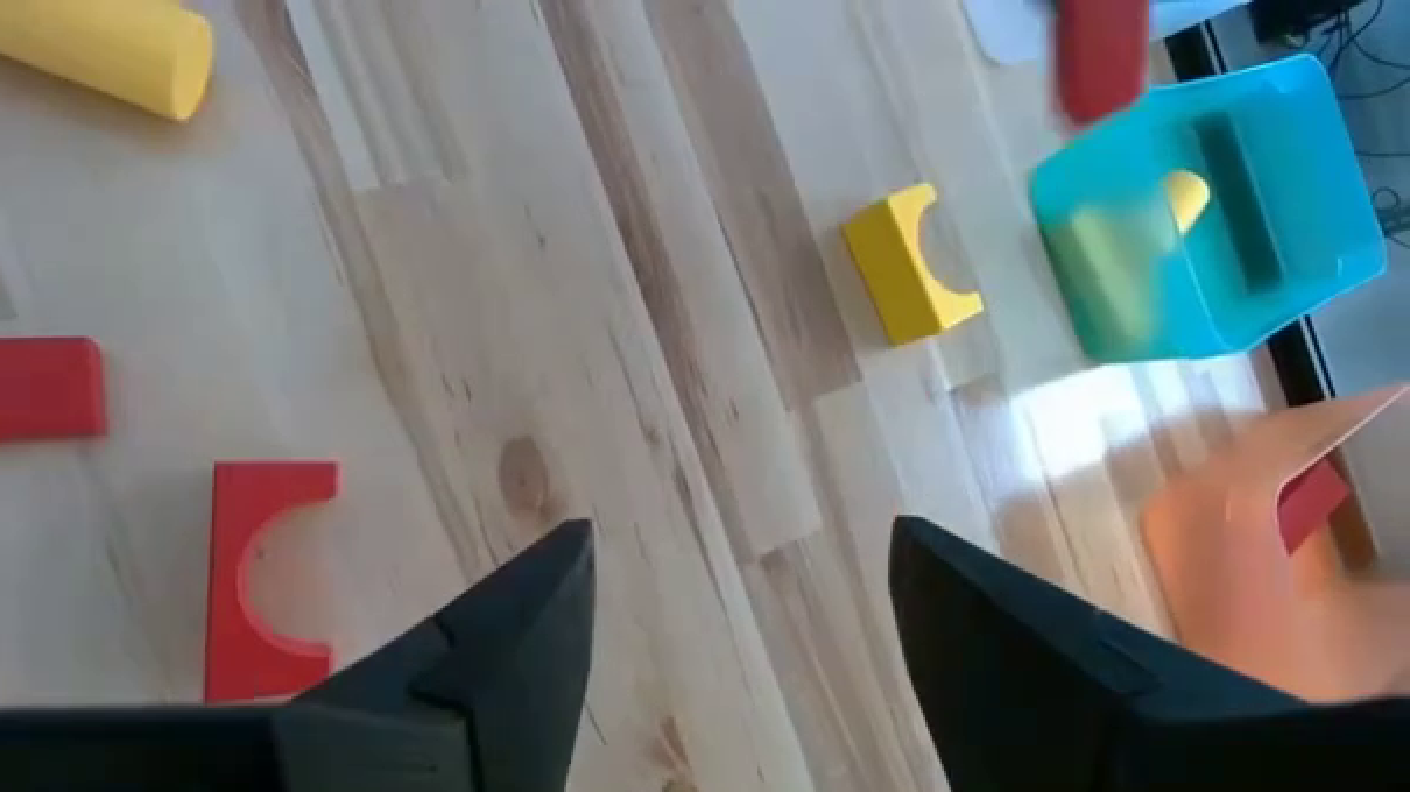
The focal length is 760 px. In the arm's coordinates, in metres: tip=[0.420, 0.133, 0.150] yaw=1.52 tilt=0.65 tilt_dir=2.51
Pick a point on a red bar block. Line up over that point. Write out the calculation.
Red bar block: at (8, 387)
Where the gripper would land: (526, 553)
Gap right in the image ≈ -0.136 m
Gap up in the image ≈ 0.039 m
Image right, in the arm's axes = (cos(yaw), sin(yaw)) = (cos(1.52), sin(1.52)) = (0.051, 0.999)
Image up, in the arm's axes = (-sin(yaw), cos(yaw)) = (-0.999, 0.051)
Move = gap right × image right + gap up × image up = -0.136 × (0.051, 0.999) + 0.039 × (-0.999, 0.051) = (-0.046, -0.134) m
Target = tip + move = (0.420, 0.133) + (-0.046, -0.134) = (0.374, -0.001) m
Distance to move = √((-0.046)² + (-0.134)²) = 0.142 m
Lined up to begin with (within 0.02 m)? 0.142 ≥ 0.02, so no
